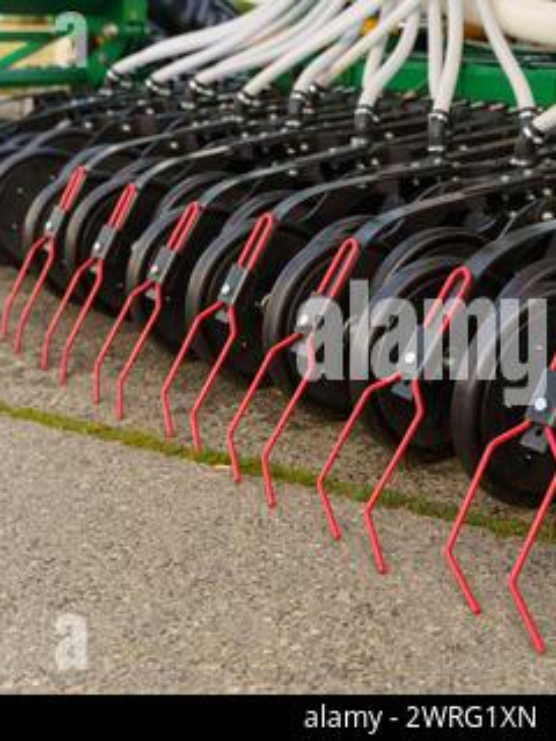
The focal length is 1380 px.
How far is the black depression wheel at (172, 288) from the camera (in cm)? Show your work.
Edges: (213, 207), (162, 345)
Physical span ≈ 41.2 cm
Span in pixels = sqrt((213 - 162)^2 + (345 - 207)^2) = 147 px
Depth = focal length * physical span / span in pixels = 1380 * 41.2 / 147 = 386.8 cm
